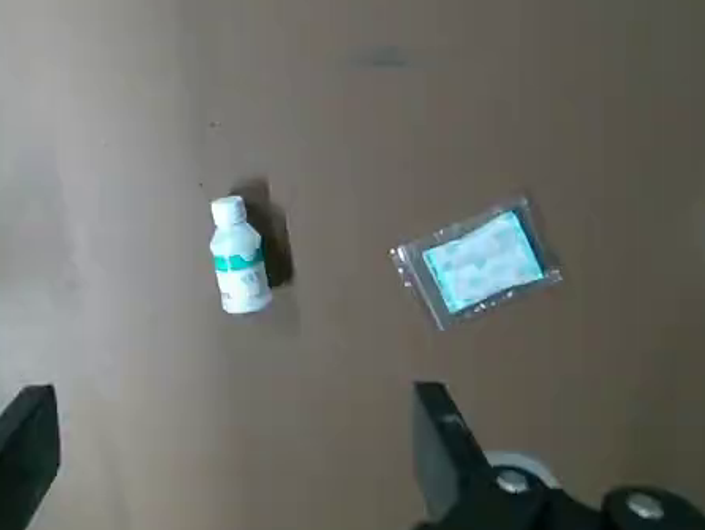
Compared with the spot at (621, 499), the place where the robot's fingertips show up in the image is higher.
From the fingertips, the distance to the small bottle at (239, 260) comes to 37.6 centimetres.
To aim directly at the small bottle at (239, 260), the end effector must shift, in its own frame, down.
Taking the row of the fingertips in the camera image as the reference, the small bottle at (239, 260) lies above it.
